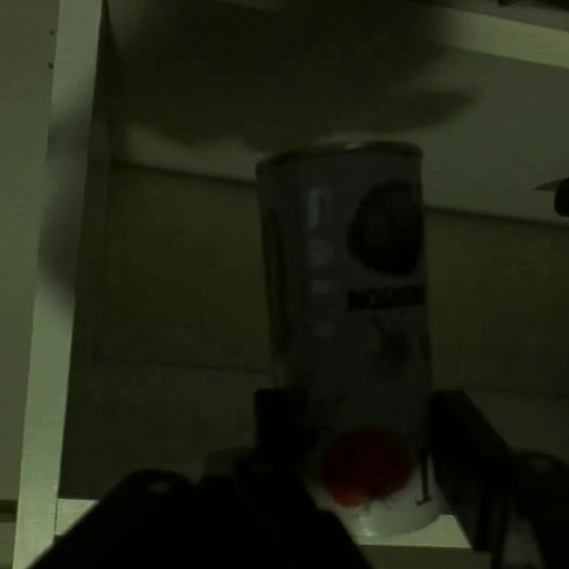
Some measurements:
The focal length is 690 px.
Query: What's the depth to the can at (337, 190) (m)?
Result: 0.153 metres.
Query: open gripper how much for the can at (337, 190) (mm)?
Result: 37 millimetres.
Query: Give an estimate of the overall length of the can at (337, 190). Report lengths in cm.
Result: 8.8 centimetres.
